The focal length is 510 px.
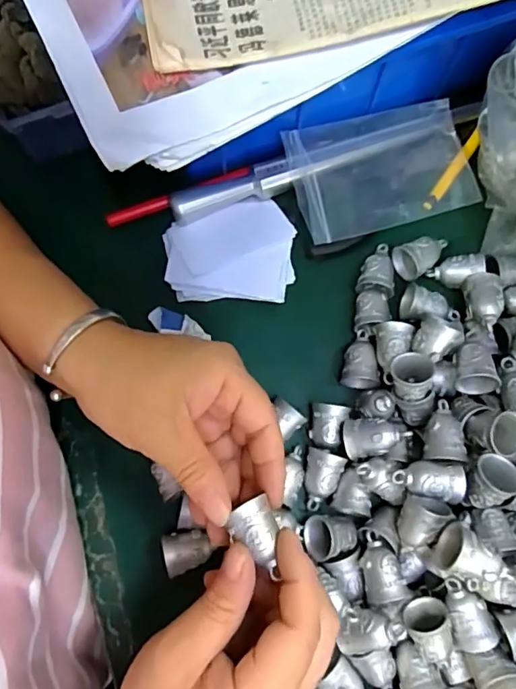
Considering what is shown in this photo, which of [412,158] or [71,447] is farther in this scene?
[412,158]

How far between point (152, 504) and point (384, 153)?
285mm

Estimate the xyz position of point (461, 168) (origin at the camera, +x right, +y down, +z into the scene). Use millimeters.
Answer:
(146, -126, 364)

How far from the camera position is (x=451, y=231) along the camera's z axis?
0.357m

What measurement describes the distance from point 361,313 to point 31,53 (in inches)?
10.08

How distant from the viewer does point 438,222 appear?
0.351 meters

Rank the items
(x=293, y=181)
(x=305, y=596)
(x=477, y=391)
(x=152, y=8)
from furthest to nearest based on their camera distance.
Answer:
(x=293, y=181), (x=477, y=391), (x=152, y=8), (x=305, y=596)

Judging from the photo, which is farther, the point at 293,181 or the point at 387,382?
the point at 293,181

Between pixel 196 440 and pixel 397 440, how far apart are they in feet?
0.415

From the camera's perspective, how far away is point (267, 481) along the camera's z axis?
9.84 inches

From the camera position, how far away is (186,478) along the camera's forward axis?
0.777 ft

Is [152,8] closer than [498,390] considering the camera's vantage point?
Yes

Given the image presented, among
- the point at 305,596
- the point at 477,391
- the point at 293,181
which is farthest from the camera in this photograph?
the point at 293,181

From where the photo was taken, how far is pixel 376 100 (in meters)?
0.346

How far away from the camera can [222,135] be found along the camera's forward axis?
0.273 meters

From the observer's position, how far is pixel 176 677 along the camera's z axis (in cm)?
21.0

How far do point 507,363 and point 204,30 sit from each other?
0.264 metres

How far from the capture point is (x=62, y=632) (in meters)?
0.283

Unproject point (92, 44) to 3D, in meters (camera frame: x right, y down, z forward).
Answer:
(-0.091, -0.164, 0.278)

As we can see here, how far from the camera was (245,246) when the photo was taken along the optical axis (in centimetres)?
34.5

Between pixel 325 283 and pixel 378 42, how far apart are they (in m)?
0.143

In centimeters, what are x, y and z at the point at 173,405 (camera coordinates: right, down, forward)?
(-3.9, 2.8, 23.4)

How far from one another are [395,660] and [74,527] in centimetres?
19.8
